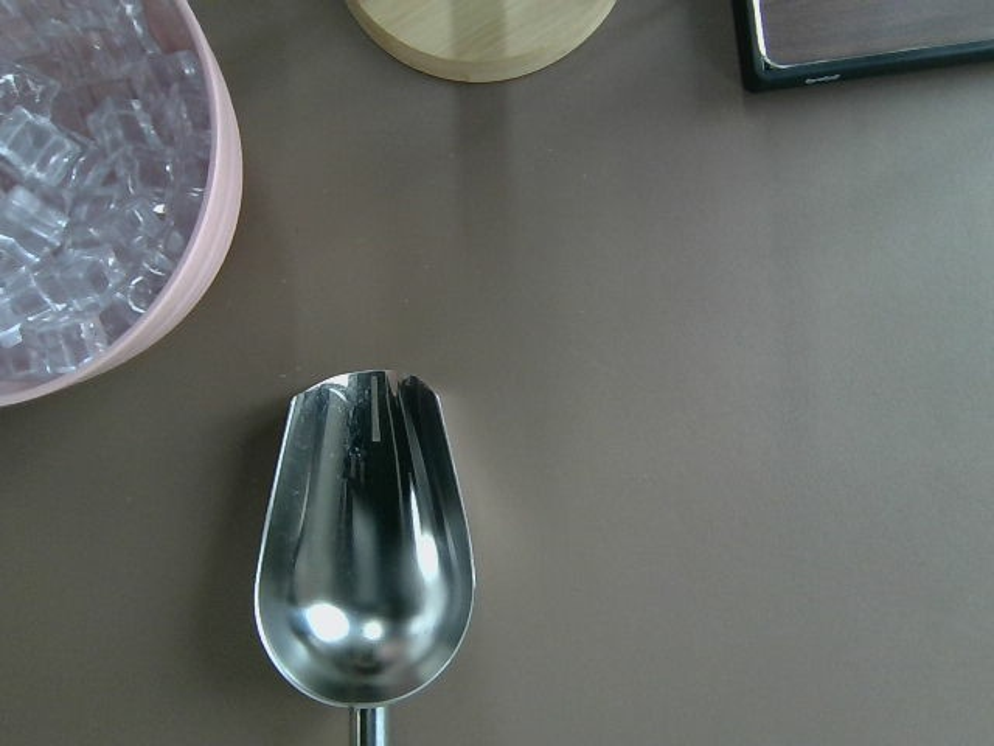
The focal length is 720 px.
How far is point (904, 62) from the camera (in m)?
0.333
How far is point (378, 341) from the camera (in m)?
0.353
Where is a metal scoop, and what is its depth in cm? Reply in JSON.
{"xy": [364, 536], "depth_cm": 32.8}
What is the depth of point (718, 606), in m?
0.344
